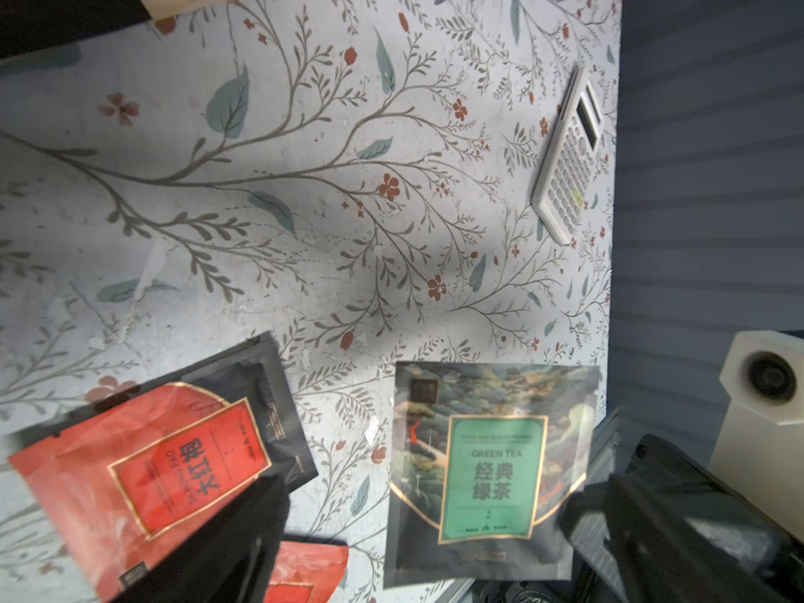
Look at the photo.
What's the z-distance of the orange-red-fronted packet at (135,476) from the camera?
13.6 cm
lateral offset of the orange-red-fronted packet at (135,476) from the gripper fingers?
Left 12.3 cm
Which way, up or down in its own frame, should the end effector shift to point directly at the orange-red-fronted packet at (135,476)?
Down
